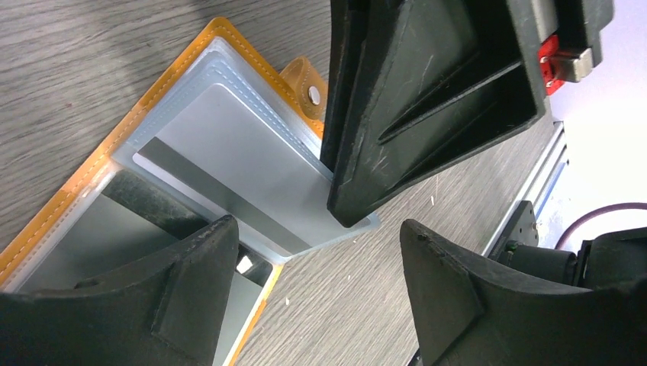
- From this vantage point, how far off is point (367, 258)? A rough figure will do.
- 23 centimetres.
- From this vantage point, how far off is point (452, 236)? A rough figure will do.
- 31 centimetres.
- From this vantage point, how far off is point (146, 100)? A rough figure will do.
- 14 centimetres.
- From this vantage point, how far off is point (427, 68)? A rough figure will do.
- 10 centimetres.
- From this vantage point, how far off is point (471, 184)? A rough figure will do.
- 33 centimetres.
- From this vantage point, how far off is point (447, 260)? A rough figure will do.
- 9 centimetres.
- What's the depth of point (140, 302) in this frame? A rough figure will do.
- 7 centimetres.
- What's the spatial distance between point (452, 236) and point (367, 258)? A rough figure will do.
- 12 centimetres.
